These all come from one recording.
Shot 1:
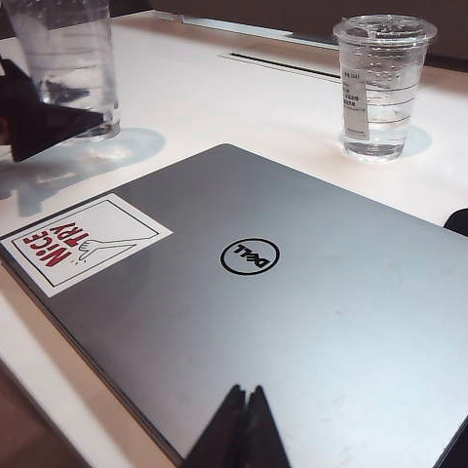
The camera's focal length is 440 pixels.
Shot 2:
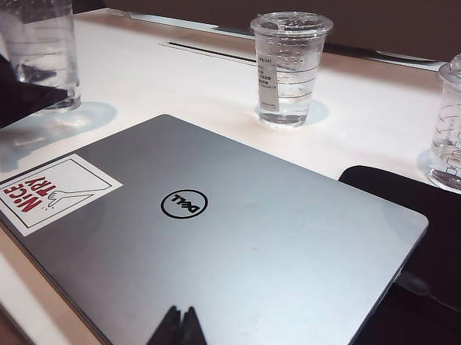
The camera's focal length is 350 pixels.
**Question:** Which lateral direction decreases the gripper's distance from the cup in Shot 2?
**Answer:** left

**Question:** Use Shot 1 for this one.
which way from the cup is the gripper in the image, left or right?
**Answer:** right

